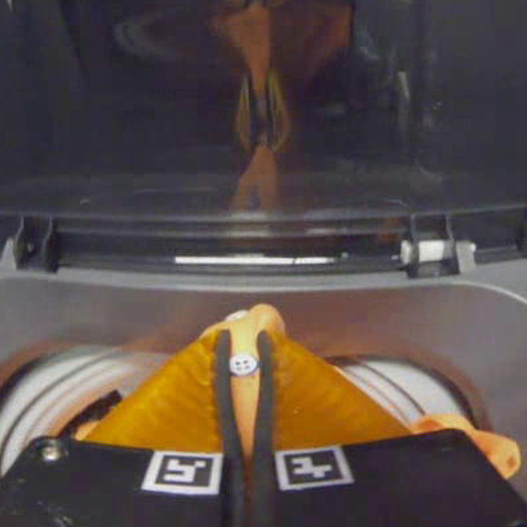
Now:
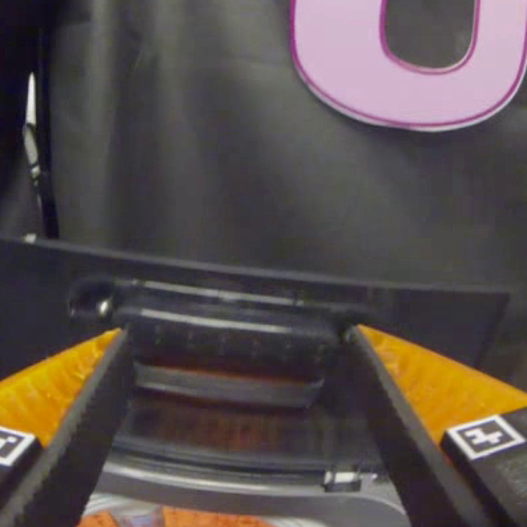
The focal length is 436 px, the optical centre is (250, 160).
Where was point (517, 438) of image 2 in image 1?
on the gripper
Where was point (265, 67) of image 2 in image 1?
out of view
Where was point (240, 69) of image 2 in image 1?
out of view
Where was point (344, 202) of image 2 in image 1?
out of view
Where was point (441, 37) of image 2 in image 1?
out of view
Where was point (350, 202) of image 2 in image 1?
out of view
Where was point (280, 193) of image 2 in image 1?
out of view
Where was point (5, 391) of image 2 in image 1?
on the gripper
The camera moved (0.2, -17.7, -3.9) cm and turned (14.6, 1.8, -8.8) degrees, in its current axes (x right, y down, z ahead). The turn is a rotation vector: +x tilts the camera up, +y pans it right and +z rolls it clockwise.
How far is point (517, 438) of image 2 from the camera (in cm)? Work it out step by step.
Same point in image 1: it moves with the camera, so can't triangulate
Depth by eye ≈ 5.9 cm
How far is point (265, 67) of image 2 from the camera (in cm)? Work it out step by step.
Same point in image 1: out of view, so can't triangulate
Depth by eye ≈ 48.0 cm
